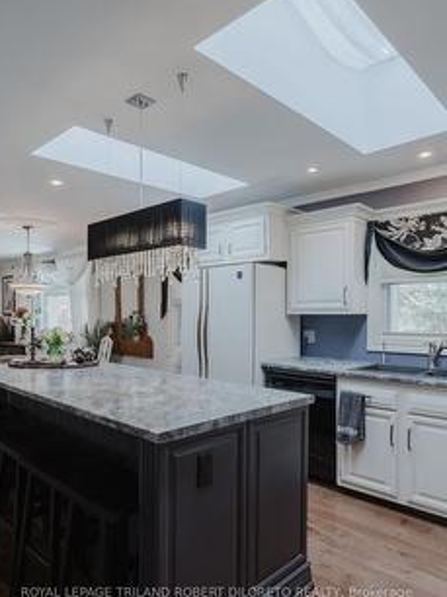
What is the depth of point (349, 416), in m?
3.170
